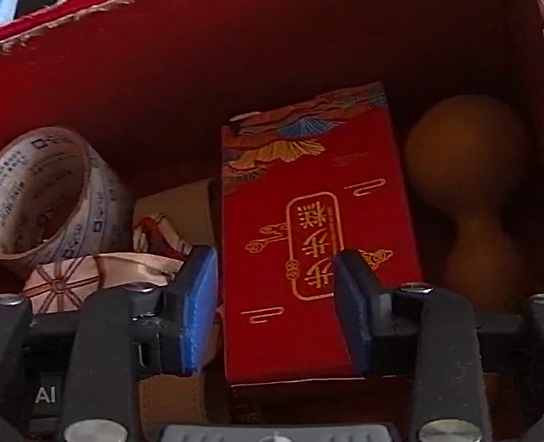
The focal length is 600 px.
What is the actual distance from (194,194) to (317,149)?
2.43 inches

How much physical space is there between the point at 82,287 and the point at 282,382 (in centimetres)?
8.4

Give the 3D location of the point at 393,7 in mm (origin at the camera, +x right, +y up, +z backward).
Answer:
(46, 79, -213)

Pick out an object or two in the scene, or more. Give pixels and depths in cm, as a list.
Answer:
- red packet (316, 225): 23.0 cm

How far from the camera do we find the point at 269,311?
0.732ft

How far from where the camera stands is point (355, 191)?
23.1 cm

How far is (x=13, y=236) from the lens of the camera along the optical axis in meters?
0.304

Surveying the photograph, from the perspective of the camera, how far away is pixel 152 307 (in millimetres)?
96

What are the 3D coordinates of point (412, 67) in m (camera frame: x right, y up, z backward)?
(0.059, 0.063, -0.241)

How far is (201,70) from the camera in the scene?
0.247 meters

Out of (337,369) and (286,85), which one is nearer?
(337,369)

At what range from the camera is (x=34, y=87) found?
0.257 m

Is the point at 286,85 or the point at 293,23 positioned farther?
the point at 286,85

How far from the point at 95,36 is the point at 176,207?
0.276 ft

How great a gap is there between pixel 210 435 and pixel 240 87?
0.211 meters

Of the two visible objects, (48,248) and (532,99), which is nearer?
(532,99)

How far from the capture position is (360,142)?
23.9 centimetres

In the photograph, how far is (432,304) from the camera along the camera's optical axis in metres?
0.088
